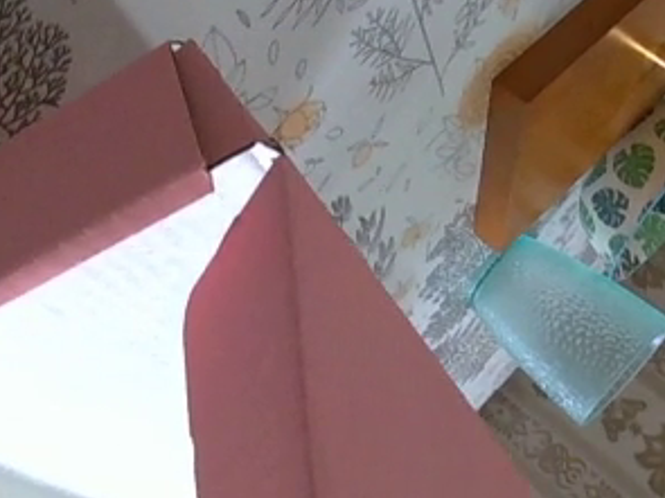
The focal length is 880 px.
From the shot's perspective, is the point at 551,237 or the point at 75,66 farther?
the point at 551,237

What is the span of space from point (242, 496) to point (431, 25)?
207 mm

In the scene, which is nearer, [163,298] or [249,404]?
[249,404]

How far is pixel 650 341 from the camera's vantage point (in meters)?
0.468

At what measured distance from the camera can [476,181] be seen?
412 millimetres

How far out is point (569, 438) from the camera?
807mm

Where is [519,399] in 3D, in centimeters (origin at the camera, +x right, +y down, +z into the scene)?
(17.8, 14.4, 83.0)

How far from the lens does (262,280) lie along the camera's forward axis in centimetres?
12.4

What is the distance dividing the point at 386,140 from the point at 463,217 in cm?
12.1

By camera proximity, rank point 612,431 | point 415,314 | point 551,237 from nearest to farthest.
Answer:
1. point 415,314
2. point 551,237
3. point 612,431

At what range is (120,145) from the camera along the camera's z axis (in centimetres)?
12.4

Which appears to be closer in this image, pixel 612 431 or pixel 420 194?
pixel 420 194

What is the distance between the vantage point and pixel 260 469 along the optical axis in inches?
4.56

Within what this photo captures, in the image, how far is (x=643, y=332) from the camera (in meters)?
0.468

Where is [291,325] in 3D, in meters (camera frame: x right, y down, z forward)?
(-0.005, 0.010, 0.116)

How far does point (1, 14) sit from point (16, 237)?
60 mm

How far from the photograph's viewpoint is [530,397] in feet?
2.719

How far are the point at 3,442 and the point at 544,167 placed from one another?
0.270 metres

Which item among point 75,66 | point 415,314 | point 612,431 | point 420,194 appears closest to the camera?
point 75,66

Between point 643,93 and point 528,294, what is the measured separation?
0.120 m

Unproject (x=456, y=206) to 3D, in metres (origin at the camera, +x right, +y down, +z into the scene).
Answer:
(0.057, -0.019, 0.413)

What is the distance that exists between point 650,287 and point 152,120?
0.795 meters

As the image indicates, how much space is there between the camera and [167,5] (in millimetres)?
198
